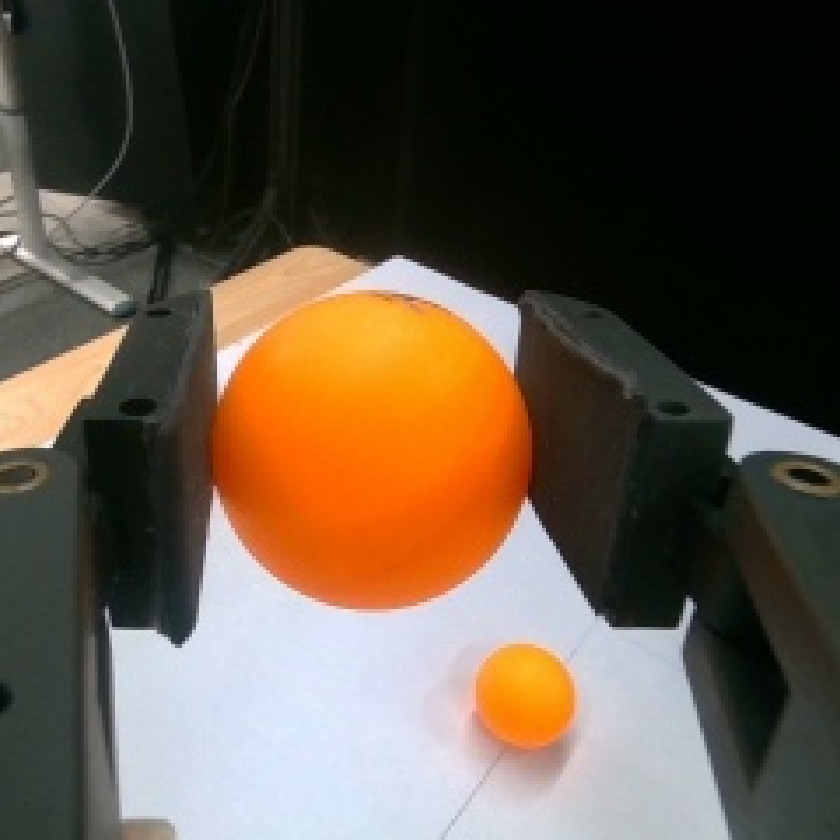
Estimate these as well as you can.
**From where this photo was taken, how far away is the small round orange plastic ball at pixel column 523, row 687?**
I'd estimate 0.297 m.

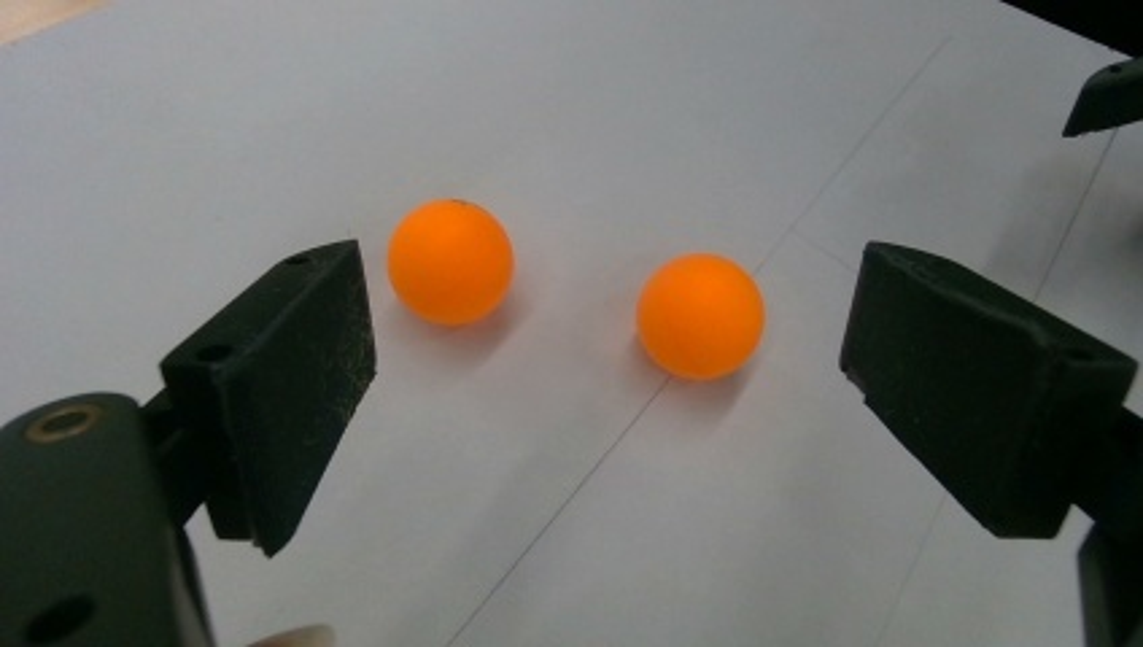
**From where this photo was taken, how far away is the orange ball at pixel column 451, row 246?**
I'd estimate 0.171 m.

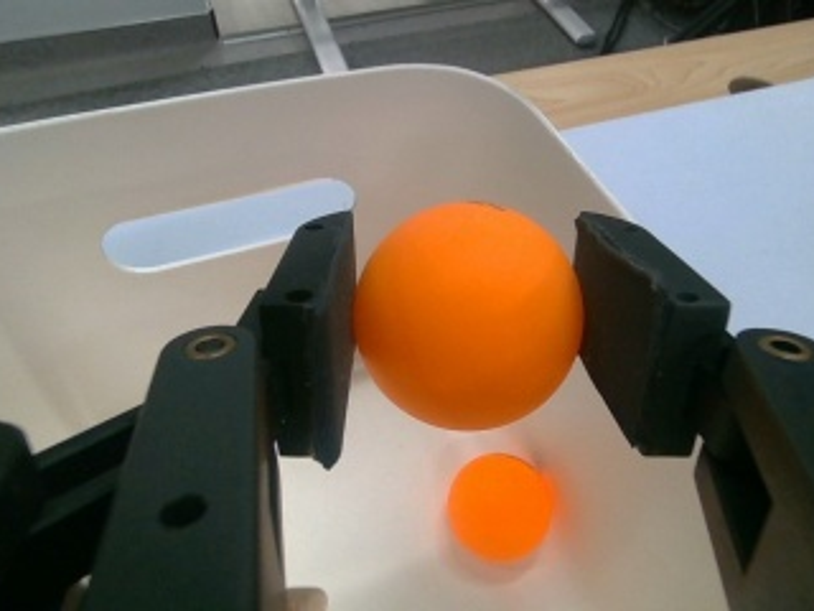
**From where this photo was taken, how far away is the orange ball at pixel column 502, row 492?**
I'd estimate 0.221 m.

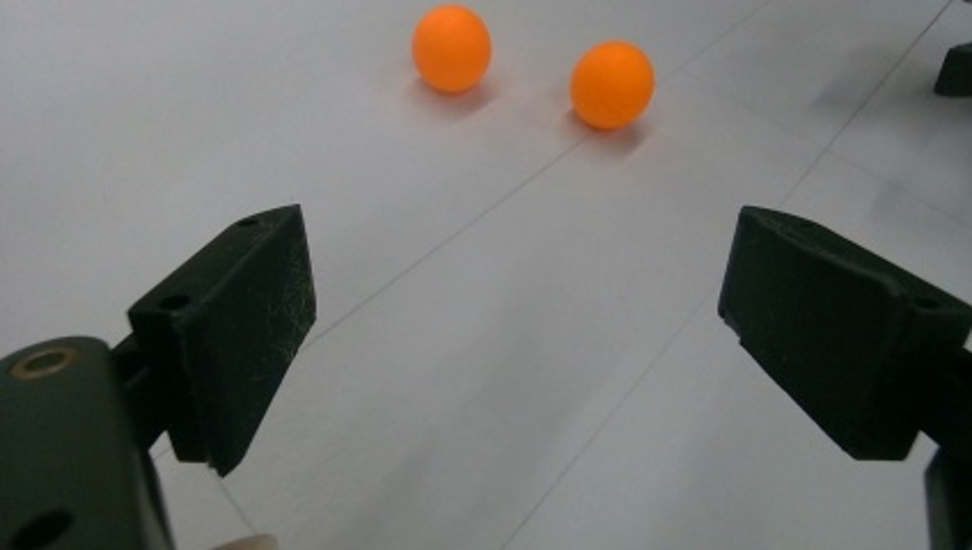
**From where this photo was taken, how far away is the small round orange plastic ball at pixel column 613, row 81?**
I'd estimate 0.227 m.

